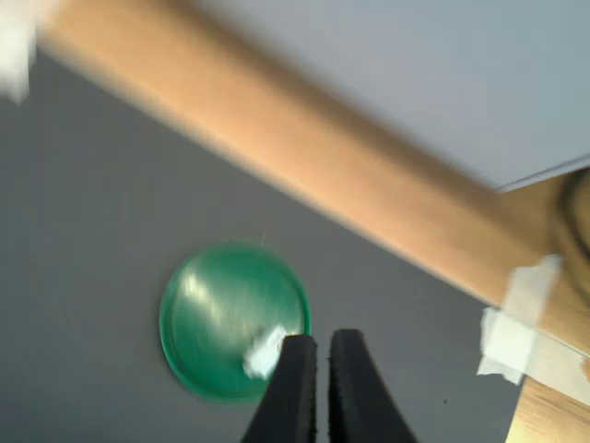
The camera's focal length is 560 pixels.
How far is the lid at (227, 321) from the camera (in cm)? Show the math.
True size ≈ 8.9 cm
Opposite edges: (182, 383), (275, 257)
Size in the image = √((275 − 182)² + (383 − 257)²) = 157 px
Depth = focal length × true size / size in the image = 560 × 8.9 / 157 = 31.7 cm
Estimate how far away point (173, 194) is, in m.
0.333
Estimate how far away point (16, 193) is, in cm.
31.1
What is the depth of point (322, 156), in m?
0.359
